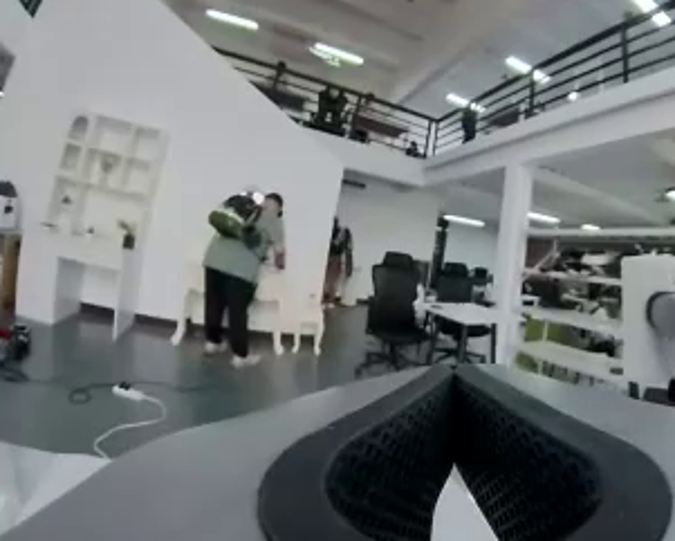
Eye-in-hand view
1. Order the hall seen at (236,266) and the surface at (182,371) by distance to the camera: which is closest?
surface at (182,371)
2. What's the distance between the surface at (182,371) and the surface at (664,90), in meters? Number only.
4.77
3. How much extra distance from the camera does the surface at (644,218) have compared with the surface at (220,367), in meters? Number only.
1.78
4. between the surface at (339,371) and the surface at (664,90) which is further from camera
surface at (339,371)
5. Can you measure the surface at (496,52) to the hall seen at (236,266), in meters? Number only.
7.63
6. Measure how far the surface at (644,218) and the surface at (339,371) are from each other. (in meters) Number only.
6.51
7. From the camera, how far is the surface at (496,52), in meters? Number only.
6.48
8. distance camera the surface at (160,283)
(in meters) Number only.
3.79
